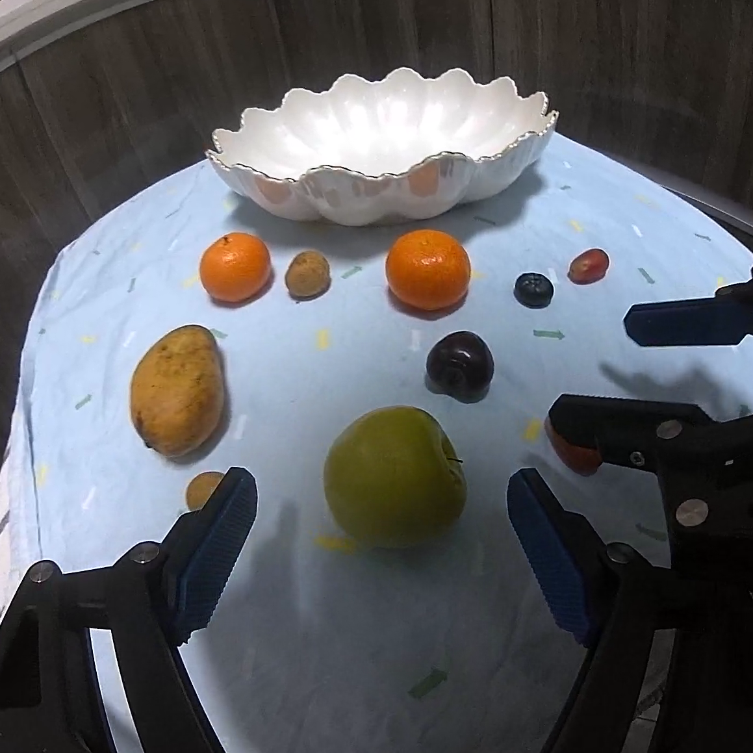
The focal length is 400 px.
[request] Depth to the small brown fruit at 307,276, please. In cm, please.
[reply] About 22.1 centimeters.
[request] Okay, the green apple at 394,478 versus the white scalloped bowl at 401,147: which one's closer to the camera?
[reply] The green apple.
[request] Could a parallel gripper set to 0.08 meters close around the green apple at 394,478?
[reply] Yes.
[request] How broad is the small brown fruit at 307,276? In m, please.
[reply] About 0.025 meters.
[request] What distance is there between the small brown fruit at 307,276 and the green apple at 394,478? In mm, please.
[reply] About 146 millimeters.
